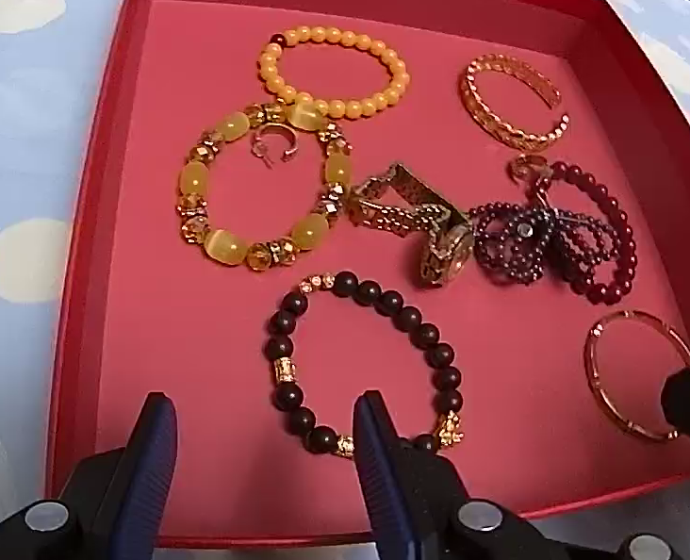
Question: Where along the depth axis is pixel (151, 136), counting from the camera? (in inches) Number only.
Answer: 7.9

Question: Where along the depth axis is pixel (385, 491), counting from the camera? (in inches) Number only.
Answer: 3.7

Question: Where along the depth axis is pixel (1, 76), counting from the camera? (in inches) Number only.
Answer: 8.0

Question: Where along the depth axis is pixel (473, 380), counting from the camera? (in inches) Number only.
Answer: 7.3

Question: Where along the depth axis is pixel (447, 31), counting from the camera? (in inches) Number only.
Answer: 11.2

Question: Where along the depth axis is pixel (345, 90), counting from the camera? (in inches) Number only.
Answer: 9.6

